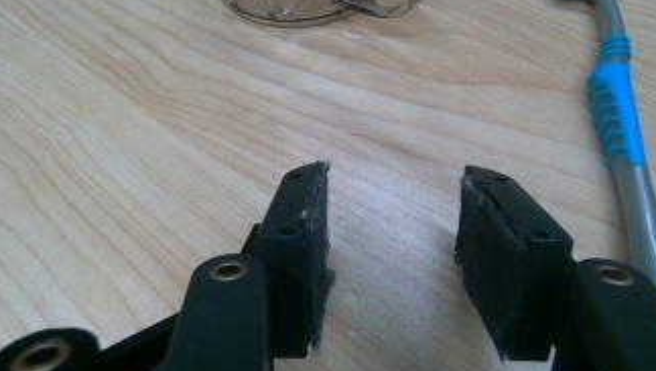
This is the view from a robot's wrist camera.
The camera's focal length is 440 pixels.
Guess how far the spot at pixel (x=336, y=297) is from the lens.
around 0.106 m
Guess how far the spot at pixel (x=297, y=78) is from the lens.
around 0.145 m
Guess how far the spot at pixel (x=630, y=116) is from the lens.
around 0.111 m
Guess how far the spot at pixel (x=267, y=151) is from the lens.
around 0.130 m
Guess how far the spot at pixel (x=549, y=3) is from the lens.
around 0.155 m
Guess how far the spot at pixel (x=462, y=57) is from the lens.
around 0.144 m
